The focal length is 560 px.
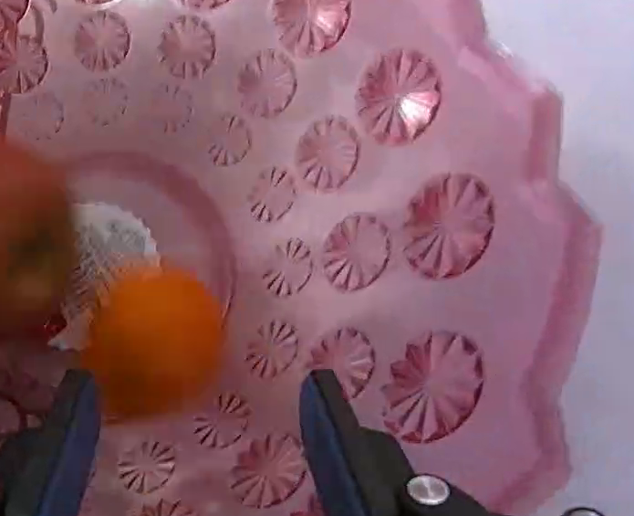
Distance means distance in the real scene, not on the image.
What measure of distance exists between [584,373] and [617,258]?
48 millimetres

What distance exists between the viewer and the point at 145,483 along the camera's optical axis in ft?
0.476

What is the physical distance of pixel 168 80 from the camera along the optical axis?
19.0cm

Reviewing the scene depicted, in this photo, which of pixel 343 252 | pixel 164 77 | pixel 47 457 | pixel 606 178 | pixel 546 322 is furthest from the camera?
pixel 606 178

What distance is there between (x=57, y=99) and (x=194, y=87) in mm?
55

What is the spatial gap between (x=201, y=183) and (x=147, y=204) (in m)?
0.020

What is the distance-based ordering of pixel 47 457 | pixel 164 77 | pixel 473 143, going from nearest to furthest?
1. pixel 47 457
2. pixel 473 143
3. pixel 164 77

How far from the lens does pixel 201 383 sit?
145 mm

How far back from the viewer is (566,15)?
0.788 feet

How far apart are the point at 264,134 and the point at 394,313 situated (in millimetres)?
77

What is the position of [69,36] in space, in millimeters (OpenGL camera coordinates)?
(-90, 84, -183)

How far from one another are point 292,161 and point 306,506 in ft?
0.346

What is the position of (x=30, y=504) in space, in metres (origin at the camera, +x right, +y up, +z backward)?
(-0.039, -0.036, -0.067)

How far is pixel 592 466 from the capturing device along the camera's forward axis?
17.2 cm

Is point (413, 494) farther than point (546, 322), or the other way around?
point (546, 322)

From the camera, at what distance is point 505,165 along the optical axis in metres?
0.137

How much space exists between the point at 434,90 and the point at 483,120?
1.8 centimetres

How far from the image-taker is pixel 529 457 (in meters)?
0.105

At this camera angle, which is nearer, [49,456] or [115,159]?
[49,456]

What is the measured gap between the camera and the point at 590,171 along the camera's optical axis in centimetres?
21.0

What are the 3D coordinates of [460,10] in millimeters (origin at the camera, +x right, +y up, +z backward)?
(44, 69, -145)

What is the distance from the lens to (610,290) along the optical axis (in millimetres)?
193

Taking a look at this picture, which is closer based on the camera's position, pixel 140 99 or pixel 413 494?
pixel 413 494
